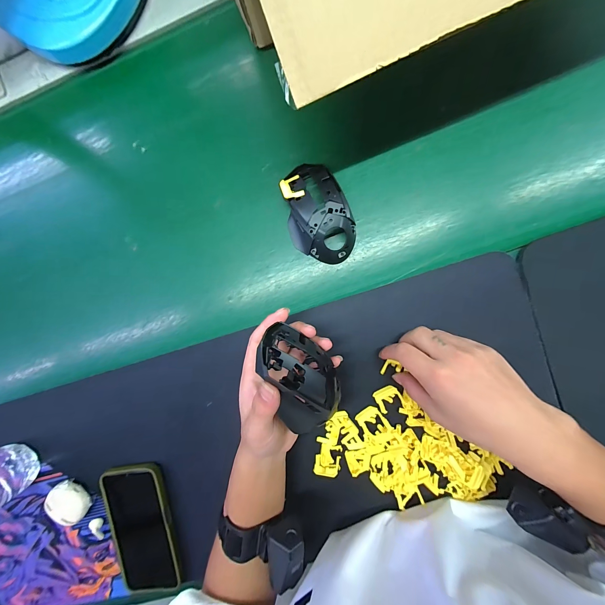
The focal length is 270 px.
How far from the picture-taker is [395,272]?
32.1 centimetres

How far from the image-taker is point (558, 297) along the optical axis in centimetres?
29.8

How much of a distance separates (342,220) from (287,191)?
7.1 cm

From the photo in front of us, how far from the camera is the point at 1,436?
369 mm

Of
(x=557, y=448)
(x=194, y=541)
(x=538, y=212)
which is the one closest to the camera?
(x=557, y=448)

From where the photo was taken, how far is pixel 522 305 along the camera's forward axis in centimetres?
30.0

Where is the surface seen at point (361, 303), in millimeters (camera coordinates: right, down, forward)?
(71, 2, 327)

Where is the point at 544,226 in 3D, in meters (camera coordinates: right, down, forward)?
(0.264, -0.083, 0.297)

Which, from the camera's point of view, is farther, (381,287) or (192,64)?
(192,64)

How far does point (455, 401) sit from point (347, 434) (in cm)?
14.3

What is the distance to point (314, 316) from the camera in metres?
0.326

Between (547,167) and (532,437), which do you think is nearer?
(532,437)

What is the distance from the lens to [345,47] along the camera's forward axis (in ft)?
0.599

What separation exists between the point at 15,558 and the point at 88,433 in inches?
8.14

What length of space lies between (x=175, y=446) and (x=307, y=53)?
1.446ft

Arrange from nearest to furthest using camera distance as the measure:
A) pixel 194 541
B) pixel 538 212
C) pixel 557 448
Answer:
1. pixel 557 448
2. pixel 538 212
3. pixel 194 541

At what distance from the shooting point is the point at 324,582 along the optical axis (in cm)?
24.6

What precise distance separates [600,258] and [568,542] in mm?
278

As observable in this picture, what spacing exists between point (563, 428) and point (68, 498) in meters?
0.542

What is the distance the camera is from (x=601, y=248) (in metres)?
0.287

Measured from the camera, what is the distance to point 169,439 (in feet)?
1.193

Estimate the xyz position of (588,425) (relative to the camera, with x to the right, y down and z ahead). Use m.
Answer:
(0.320, 0.137, 0.304)

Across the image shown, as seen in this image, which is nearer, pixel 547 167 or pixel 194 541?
pixel 547 167
